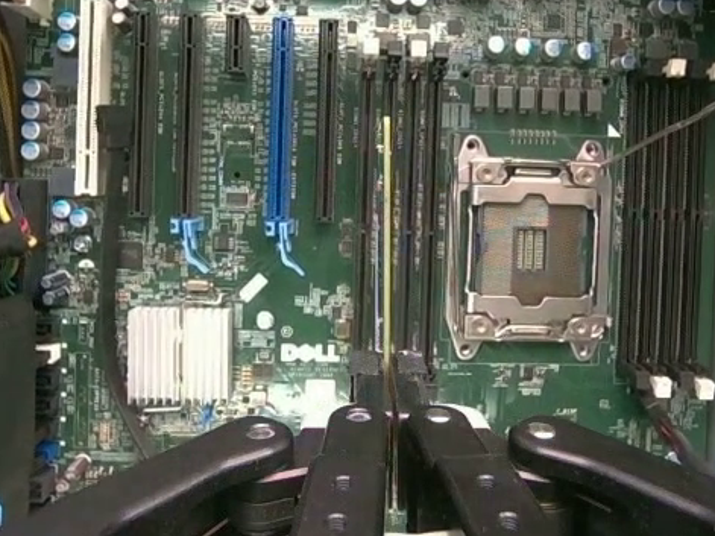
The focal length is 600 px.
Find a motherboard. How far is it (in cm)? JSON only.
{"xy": [372, 111], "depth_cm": 27.1}
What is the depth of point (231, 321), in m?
0.269
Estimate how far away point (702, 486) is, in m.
0.084
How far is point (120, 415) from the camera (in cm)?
26.0
